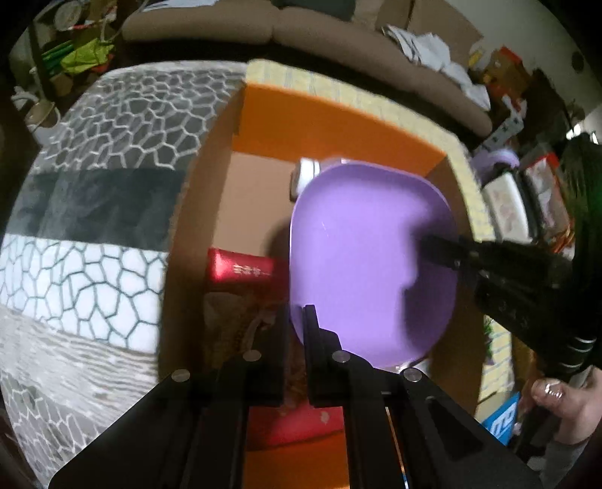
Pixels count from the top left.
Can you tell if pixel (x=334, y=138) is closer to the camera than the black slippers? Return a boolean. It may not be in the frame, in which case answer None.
None
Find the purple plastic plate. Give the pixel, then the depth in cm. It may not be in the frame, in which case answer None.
(x=361, y=263), 15.2 cm
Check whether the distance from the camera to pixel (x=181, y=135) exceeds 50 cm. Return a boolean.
False
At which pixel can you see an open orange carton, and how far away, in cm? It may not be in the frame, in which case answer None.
(x=301, y=124), 20.2 cm
